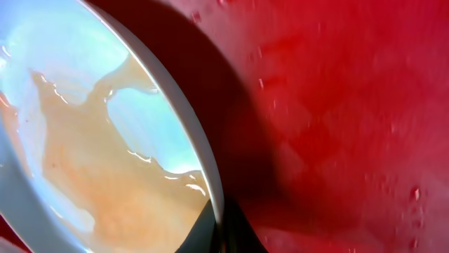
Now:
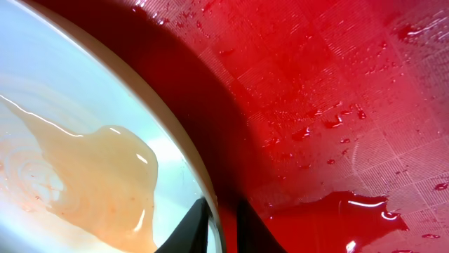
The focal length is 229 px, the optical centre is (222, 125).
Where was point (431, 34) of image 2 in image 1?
out of view
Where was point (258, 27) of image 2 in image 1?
out of view
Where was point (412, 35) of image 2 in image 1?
out of view
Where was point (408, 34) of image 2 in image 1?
out of view
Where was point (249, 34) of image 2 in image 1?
out of view
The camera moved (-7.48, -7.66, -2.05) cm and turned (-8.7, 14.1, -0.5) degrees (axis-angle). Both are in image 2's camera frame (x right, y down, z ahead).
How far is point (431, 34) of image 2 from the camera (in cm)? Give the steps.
In image 1: out of view, so can't triangulate
Depth by eye ~ 5.6 cm
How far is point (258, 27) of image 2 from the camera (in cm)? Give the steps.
In image 1: out of view, so can't triangulate
Depth by eye ~ 6.4 cm
